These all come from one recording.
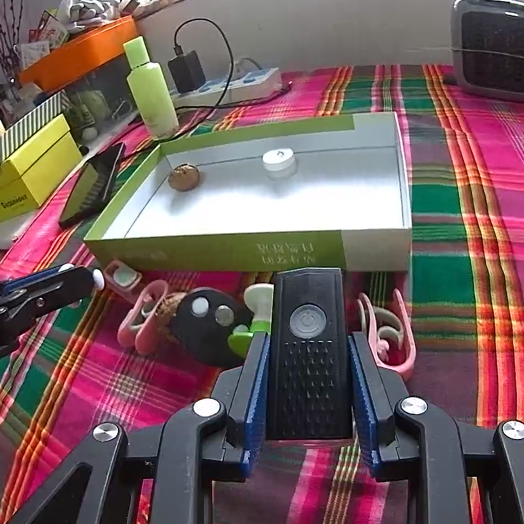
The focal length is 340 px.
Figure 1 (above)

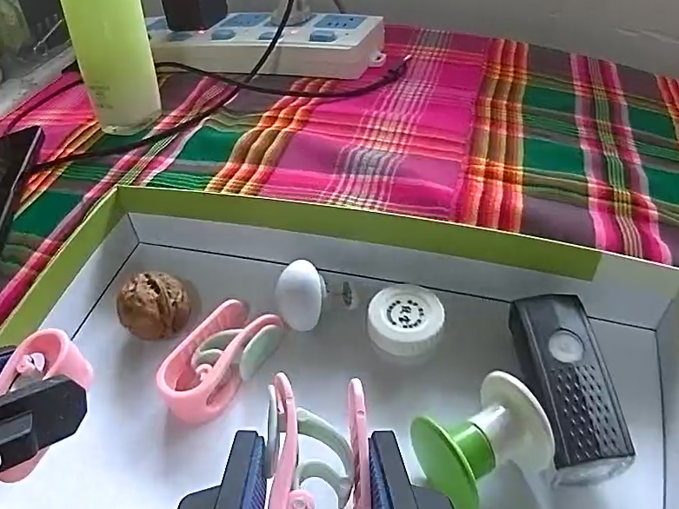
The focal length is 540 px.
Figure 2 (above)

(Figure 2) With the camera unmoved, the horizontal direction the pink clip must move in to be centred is right.
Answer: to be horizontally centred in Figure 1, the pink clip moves right.
